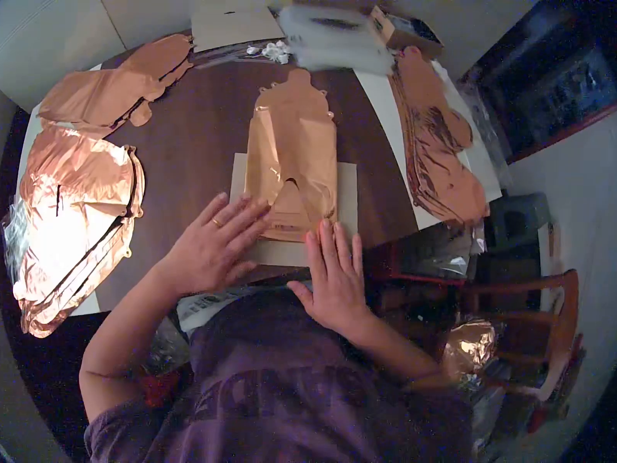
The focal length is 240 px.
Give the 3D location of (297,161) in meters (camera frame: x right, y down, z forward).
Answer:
(-0.016, -0.103, 0.341)

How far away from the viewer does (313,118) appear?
0.347 metres

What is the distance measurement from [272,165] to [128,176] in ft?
0.771

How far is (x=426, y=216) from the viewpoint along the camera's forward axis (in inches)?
15.68

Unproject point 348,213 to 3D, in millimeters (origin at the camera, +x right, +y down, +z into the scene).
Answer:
(61, -27, 356)

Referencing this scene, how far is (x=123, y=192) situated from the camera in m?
0.281

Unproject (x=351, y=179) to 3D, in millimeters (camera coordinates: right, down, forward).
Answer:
(69, -82, 364)

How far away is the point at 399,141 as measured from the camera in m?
0.400

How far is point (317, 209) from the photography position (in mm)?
344

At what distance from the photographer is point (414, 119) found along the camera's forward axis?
0.415m

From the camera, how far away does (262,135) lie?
1.089 ft

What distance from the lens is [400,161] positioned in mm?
395

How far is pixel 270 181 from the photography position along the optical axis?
0.328m
